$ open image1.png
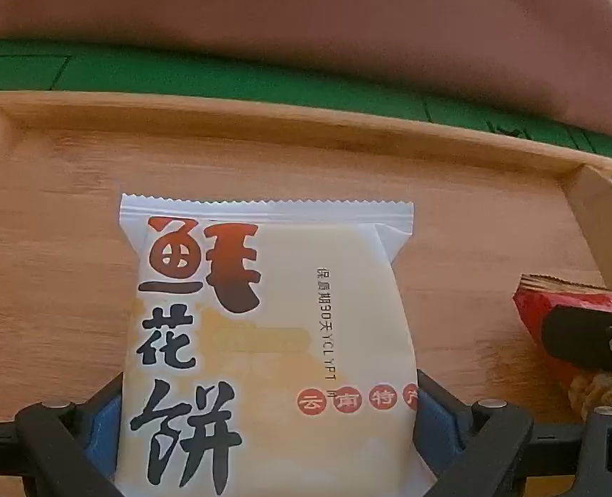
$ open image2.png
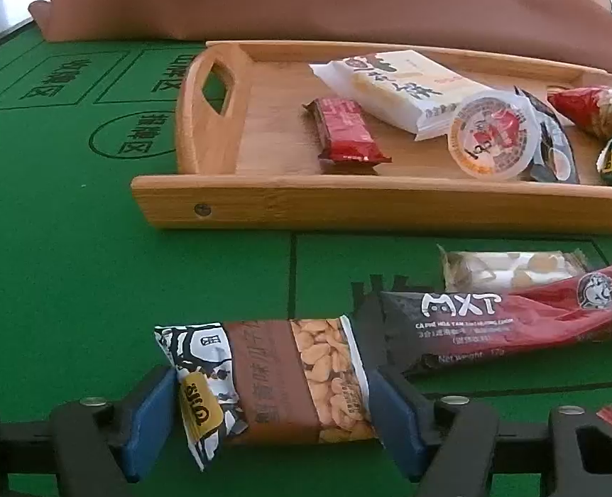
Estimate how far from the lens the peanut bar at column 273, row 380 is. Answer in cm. About 14.9 centimeters from the camera.
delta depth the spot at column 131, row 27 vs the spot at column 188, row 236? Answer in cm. The spot at column 131, row 27 sits 29.0 centimeters further back.
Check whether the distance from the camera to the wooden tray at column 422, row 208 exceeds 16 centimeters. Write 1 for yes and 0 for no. 1
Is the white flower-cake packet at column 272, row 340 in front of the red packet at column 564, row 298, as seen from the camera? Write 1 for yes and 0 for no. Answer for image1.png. 1
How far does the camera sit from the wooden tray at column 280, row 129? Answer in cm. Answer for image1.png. Looks like 24.5 centimeters.
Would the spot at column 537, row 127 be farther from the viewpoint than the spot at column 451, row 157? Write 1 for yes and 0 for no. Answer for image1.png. 1
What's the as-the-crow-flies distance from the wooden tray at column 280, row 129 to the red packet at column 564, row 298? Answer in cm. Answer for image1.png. Approximately 14.6 centimeters.
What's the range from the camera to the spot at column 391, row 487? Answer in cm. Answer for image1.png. It's about 11.4 centimeters away.
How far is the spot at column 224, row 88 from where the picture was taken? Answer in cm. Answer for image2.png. About 39.3 centimeters.
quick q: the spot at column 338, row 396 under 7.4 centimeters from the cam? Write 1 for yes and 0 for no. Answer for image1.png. 0
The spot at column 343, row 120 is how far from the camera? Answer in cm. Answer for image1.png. About 24.8 centimeters from the camera.
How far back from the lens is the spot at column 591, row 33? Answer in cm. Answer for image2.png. 52.6 centimeters, roughly.
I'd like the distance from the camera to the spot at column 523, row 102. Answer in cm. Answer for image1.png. Its depth is about 33.4 centimeters.
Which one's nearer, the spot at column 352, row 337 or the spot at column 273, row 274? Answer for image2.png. That's the spot at column 352, row 337.
